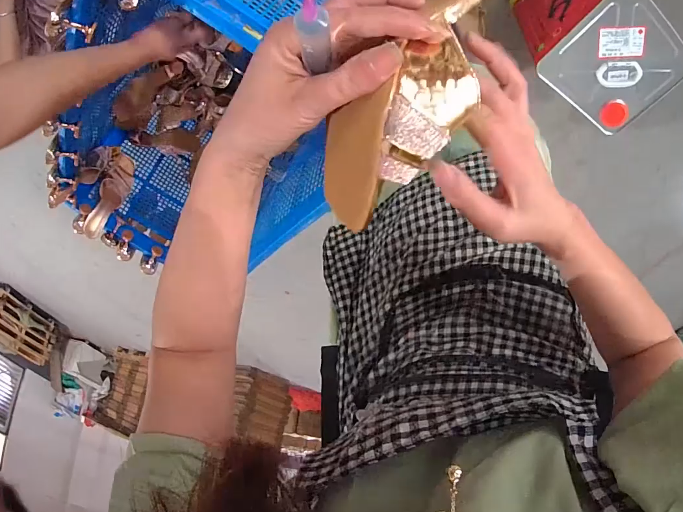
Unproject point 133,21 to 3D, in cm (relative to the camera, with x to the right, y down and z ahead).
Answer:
(-45.5, -45.9, 64.4)

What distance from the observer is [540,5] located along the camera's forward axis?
0.56m

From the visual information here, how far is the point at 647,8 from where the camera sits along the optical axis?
0.38m

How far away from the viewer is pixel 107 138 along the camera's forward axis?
101.9 centimetres

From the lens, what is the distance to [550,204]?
0.25 m

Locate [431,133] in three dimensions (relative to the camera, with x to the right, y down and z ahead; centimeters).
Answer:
(4.8, -6.6, 20.5)

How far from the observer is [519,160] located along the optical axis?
23.1 centimetres

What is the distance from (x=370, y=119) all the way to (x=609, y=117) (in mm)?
624

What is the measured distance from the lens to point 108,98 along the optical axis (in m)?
0.81

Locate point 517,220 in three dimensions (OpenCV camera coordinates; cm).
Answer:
(11.7, -2.1, 24.8)

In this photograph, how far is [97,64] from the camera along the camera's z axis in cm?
40.0

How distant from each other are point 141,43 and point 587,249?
0.58 m

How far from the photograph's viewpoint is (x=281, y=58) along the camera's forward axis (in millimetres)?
196

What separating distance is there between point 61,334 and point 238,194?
8.92 metres

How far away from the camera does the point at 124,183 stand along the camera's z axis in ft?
3.31
